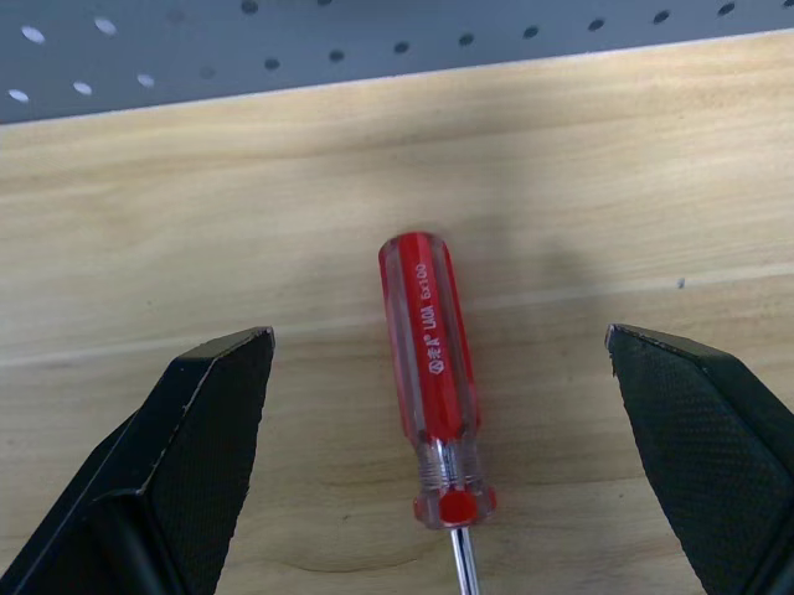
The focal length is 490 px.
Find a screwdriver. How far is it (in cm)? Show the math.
Location: (431, 373)
Edges: (401, 419), (478, 408)
Size in the image = √((478 - 401)² + (419 - 408)²) = 78 px
Physical size ≈ 2.1 cm
Distance from the camera = focal length × physical size / size in the image = 490 × 2.1 / 78 = 13.2 cm
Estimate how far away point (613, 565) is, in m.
0.122
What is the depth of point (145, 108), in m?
0.190
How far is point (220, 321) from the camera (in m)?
0.156
